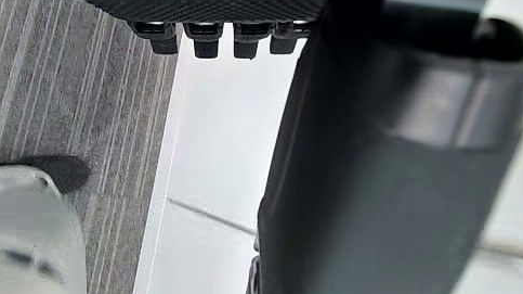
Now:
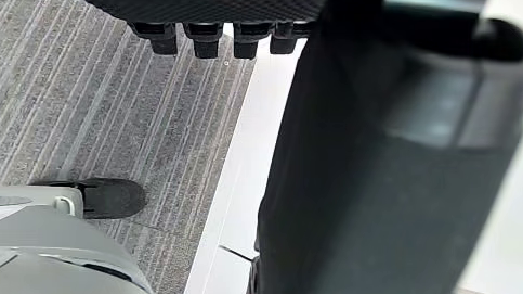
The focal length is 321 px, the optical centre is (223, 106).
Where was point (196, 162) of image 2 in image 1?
[137, 123]
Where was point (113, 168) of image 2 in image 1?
[47, 142]
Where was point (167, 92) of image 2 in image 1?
[95, 55]
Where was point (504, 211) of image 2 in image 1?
hidden
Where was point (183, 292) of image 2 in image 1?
[141, 247]
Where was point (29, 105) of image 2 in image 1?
out of view
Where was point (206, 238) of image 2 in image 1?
[156, 194]
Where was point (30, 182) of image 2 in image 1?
out of view
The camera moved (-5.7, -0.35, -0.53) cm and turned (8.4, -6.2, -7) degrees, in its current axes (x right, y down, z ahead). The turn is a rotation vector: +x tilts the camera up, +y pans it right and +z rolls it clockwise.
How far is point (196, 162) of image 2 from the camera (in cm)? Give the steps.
Match in image 1: (137, 123)
Lens distortion: small
Without the rotation = (137, 123) rotated by (-8.4, 6.2, 7) degrees = (168, 161)
Parallax in x = 168 − 196 = -28 px
Pixels from centre = 168 − 223 = -55 px
Depth = (focal length × move right − pixels from centre × move ahead) / parallax = (321 × (-5.7) − (-55) × (-0.53)) / (-28) = (-1829.7 − 29.15) / (-28) = -1858.85 / (-28) = 66.4 cm
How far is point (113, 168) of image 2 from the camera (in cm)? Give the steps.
Match in image 1: (47, 142)
Lens distortion: small
Without the rotation = (47, 142) rotated by (-8.4, 6.2, 7) degrees = (81, 168)
Parallax in x = 81 − 113 = -32 px
Pixels from centre = 81 − 223 = -142 px
Depth = (focal length × move right − pixels from centre × move ahead) / parallax = (321 × (-5.7) − (-142) × (-0.53)) / (-32) = (-1829.7 − 75.26) / (-32) = -1904.96 / (-32) = 59.5 cm
